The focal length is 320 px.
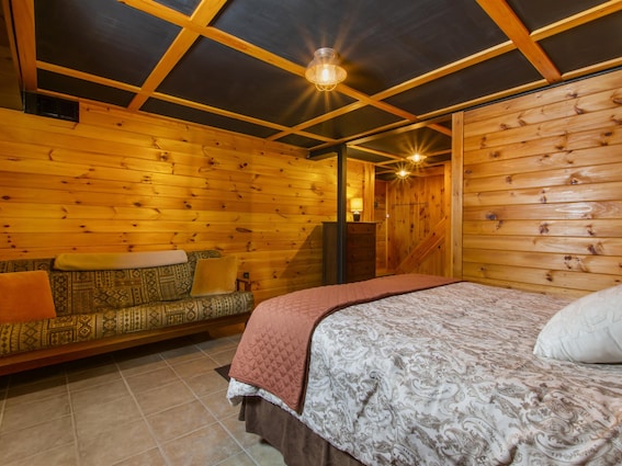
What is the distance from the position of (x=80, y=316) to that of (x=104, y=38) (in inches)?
75.6

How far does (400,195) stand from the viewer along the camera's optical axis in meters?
7.09

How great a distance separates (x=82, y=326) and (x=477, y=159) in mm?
3577

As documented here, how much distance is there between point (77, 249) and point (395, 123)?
137 inches

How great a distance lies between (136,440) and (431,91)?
3181 mm

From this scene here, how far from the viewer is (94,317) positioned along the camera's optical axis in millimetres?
2394

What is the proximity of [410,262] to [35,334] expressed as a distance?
5245 mm

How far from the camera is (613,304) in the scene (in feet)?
3.15

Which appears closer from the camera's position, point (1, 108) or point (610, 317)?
point (610, 317)

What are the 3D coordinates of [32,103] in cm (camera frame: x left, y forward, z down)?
(243, 281, -113)

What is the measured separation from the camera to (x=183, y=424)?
184 centimetres

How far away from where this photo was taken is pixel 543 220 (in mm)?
2600

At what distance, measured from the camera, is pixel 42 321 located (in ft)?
7.29

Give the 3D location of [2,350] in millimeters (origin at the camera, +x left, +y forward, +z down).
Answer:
(1927, 2016, 735)

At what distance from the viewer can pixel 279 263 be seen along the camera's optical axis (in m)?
4.55

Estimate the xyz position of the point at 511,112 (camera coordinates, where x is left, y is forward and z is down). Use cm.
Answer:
(-177, 278, -106)

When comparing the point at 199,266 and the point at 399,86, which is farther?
the point at 199,266

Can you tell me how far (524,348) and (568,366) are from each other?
157 mm

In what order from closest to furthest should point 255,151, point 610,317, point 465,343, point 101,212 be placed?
point 610,317 < point 465,343 < point 101,212 < point 255,151

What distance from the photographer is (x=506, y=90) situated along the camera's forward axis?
104 inches

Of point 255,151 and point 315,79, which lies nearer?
point 315,79

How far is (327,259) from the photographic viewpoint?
4.83m

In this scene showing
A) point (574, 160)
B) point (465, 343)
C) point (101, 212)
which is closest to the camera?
point (465, 343)
